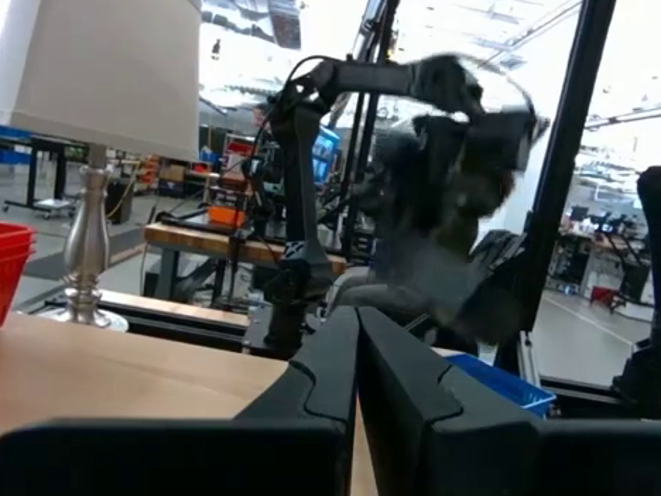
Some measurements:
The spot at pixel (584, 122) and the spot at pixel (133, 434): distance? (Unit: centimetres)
Best guess: 81 cm.

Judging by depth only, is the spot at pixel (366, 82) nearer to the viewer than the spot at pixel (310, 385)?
Nope

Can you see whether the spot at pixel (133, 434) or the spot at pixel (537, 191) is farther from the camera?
The spot at pixel (537, 191) is further.

